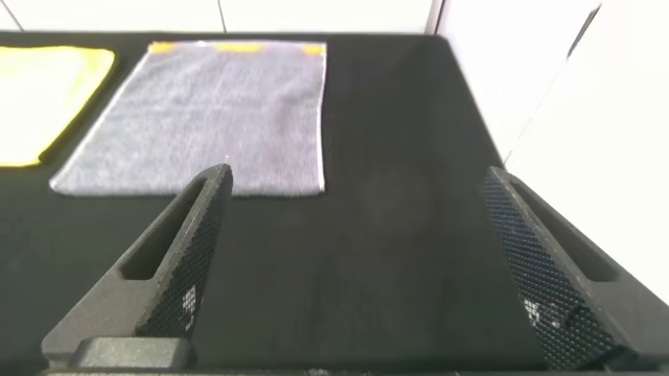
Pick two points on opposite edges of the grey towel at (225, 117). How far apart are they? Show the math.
Real size ≈ 32.0 cm
Edge pixels: (101, 117), (319, 118)
Size in pixels = sqrt((319 - 101)^2 + (118 - 117)^2) = 218 px
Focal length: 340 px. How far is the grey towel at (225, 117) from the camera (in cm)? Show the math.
Distance = focal length * real size / size in pixels = 340 * 32.0 / 218 = 49.9 cm
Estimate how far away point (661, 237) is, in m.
0.245
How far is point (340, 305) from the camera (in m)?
0.325
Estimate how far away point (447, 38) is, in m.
0.650
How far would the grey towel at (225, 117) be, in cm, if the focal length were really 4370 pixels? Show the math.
Distance = focal length * real size / size in pixels = 4370 * 32.0 / 218 = 641.5 cm
